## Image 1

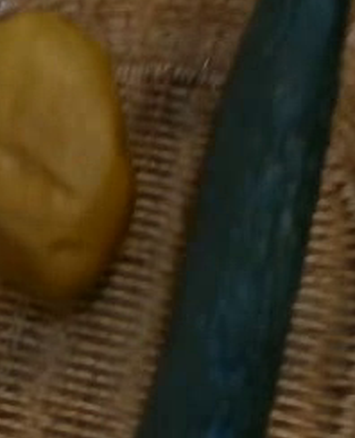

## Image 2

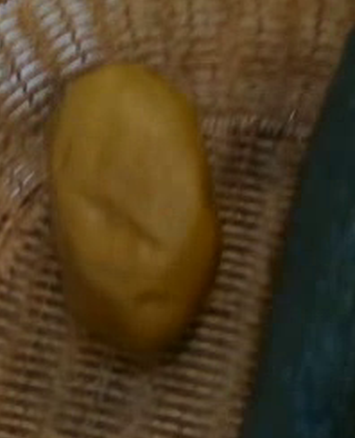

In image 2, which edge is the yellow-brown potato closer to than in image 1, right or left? Right.
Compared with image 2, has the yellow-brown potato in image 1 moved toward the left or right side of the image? Left.
